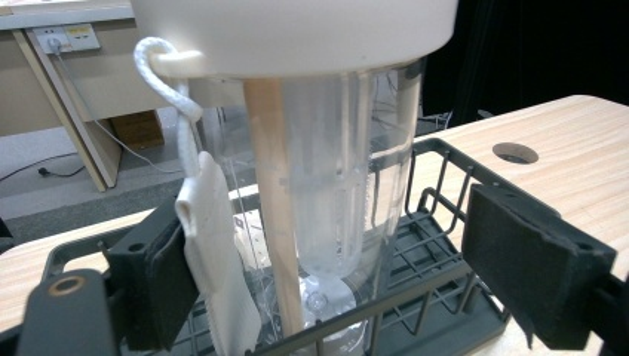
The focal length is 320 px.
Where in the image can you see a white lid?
(297, 28)

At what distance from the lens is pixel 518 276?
7.5cm

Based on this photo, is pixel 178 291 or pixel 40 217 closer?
pixel 178 291

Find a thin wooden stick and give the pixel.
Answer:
(275,206)

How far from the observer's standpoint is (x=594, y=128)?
44.8cm

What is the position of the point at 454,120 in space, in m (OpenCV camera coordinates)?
(0.629, -0.258, 1.443)

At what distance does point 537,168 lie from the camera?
370 mm

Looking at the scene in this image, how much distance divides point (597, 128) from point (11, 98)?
1654 mm

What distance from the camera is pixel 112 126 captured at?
1.607 meters

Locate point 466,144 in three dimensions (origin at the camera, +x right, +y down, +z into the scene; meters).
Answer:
(0.197, -0.044, 0.418)

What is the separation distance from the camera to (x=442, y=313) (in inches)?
8.12

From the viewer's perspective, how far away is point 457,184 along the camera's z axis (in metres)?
0.348

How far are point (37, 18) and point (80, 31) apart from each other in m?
0.112

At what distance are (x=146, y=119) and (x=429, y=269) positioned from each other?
6.031ft

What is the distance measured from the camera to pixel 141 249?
2.51 inches

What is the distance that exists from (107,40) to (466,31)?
137.0 centimetres

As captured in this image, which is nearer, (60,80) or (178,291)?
(178,291)

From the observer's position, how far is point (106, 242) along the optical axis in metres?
0.163

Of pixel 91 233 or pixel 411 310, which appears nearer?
pixel 411 310
